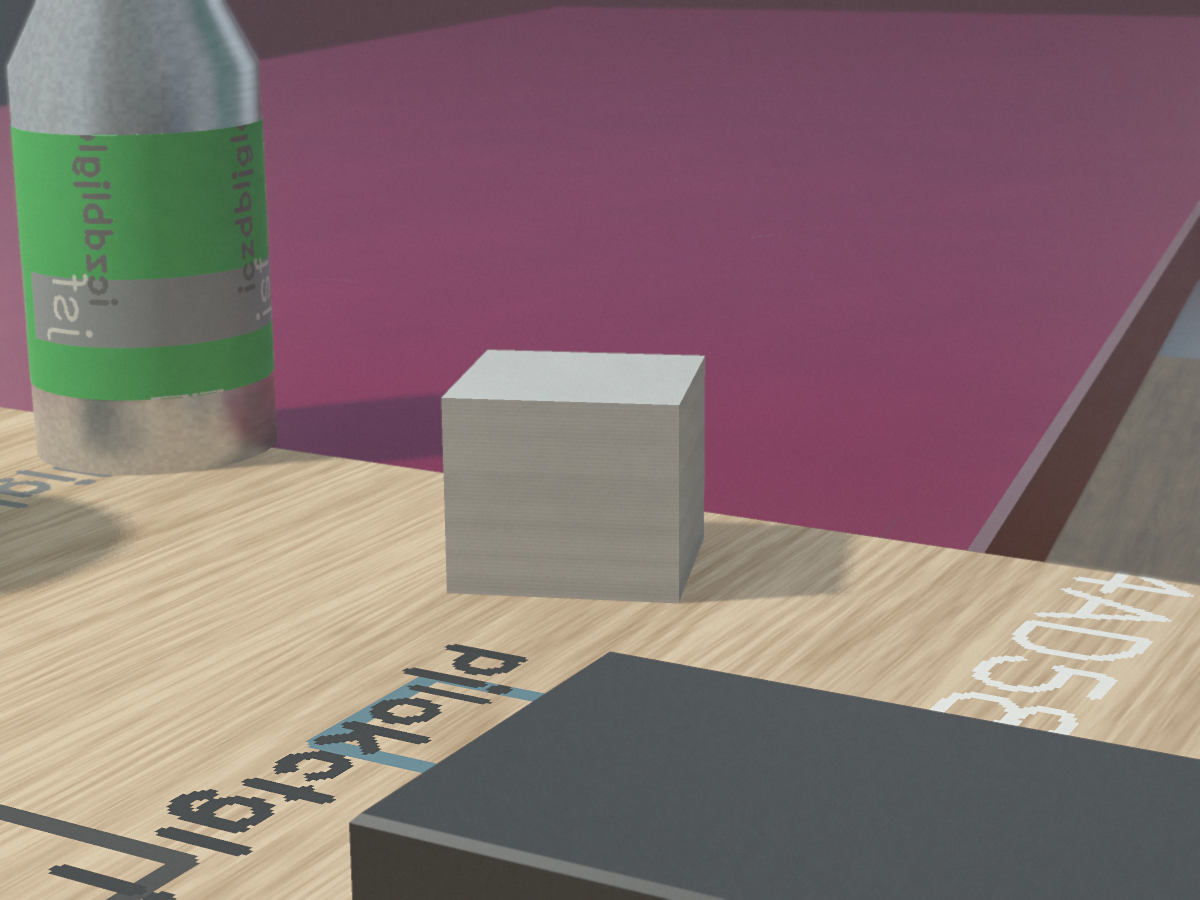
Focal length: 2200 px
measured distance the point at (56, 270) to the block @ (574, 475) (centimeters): 12.9
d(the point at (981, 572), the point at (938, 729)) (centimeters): 14.6
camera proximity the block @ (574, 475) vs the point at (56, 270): block @ (574, 475)
